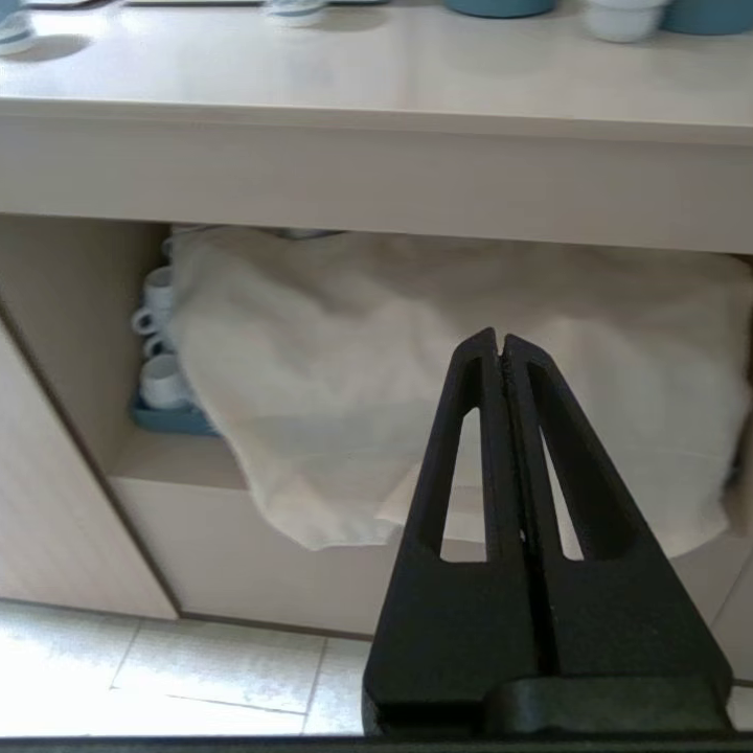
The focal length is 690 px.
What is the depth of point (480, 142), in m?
0.494
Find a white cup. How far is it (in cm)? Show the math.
Location: (163, 385)
Edge pixels: (166, 355), (166, 409)
Size in the image = 409 - 355 = 54 px
True size ≈ 7.2 cm
Depth = focal length × true size / size in the image = 690 × 7.2 / 54 = 92.0 cm
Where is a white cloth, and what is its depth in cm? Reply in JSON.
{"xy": [321, 322], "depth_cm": 81.8}
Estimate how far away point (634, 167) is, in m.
0.491
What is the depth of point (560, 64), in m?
0.550
